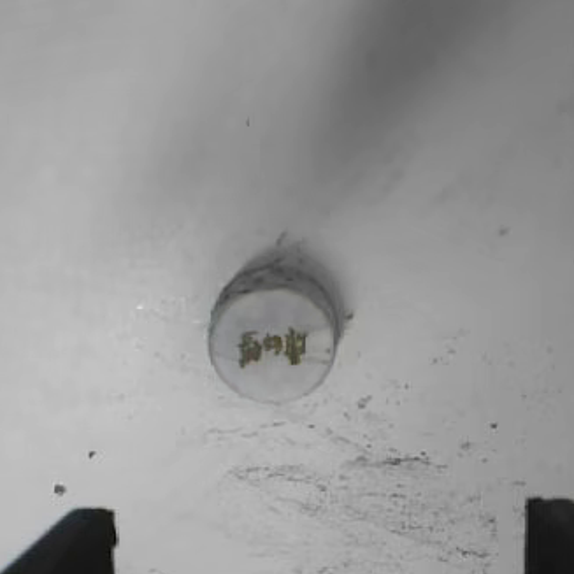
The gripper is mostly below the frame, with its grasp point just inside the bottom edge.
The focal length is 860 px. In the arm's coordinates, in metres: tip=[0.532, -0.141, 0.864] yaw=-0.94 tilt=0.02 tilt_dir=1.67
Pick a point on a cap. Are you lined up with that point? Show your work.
Cap: pixel (274, 343)
Going straight down, the gripper lands at: (326, 360)
Offset right in the image ~ -0.012 m
Offset up in the image ~ 0.004 m
Image right, in the arm's axes = (cos(yaw), sin(yaw)) = (cos(-0.94), sin(-0.94)) = (0.590, -0.808)
Image up, in the arm's axes = (-sin(yaw), cos(yaw)) = (0.808, 0.590)
Move = offset right * image right + offset up * image up = -0.012 * (0.590, -0.808) + 0.004 * (0.808, 0.590) = (-0.004, 0.012) m
New position = tip + move = (0.532, -0.141) + (-0.004, 0.012) = (0.528, -0.129) m
Distance to move = sqrt((-0.004)**2 + 0.012**2) = 0.013 m
Lined up (within 0.02 m)? 0.013 < 0.02, so yes
